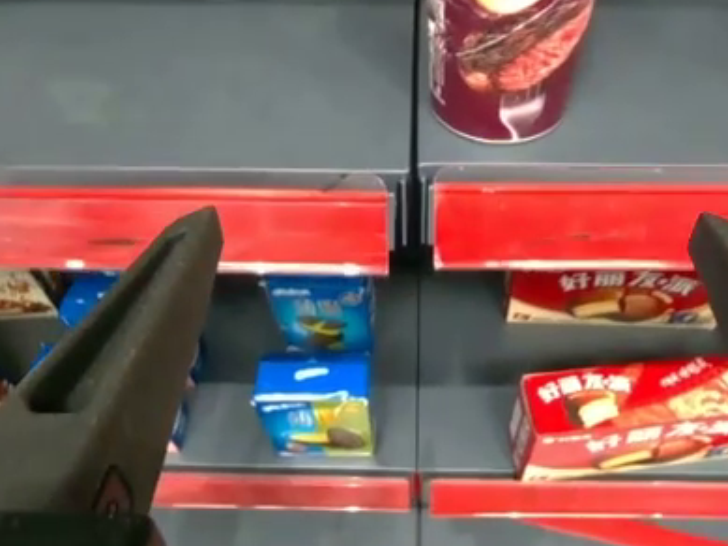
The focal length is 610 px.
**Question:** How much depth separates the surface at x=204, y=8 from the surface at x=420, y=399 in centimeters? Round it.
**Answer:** 25

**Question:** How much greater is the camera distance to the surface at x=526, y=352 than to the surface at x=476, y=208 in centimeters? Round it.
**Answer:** 36

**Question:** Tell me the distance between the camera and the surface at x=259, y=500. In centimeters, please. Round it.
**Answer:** 59

